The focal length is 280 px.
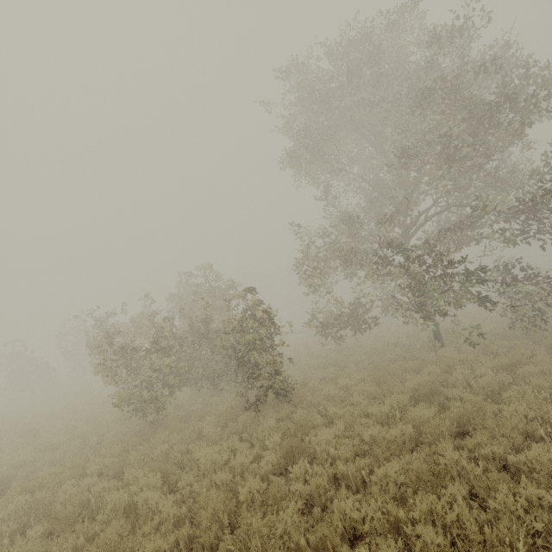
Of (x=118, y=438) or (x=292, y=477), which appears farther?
(x=118, y=438)

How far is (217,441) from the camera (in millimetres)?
7754

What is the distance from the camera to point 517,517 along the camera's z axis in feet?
12.1

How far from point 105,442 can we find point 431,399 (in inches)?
447

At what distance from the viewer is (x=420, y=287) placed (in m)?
10.1

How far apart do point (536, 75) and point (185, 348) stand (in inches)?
706

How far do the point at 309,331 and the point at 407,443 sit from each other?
26.4 meters

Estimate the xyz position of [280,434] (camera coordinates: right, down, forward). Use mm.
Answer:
(126, 4216, 7352)

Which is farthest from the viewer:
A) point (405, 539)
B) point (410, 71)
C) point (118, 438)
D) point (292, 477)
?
point (410, 71)

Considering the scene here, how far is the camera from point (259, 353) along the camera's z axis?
1010 centimetres

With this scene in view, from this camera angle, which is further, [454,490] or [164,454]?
[164,454]

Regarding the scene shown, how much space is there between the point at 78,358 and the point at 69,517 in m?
29.5

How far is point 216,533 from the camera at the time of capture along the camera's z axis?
4.54 meters

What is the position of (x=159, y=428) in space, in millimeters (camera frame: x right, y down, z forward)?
(-4549, 5925, 10742)

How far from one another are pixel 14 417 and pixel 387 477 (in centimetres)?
2076

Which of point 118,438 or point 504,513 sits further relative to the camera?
point 118,438

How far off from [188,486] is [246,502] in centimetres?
193

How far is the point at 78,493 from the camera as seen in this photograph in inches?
236

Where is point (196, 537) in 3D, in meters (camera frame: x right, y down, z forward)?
(-1.36, 4.48, 4.72)

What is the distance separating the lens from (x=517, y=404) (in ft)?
21.4

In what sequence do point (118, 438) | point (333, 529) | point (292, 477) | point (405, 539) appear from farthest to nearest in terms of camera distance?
point (118, 438) > point (292, 477) > point (333, 529) > point (405, 539)

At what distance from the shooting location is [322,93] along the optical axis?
12352 millimetres

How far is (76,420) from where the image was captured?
46.2ft
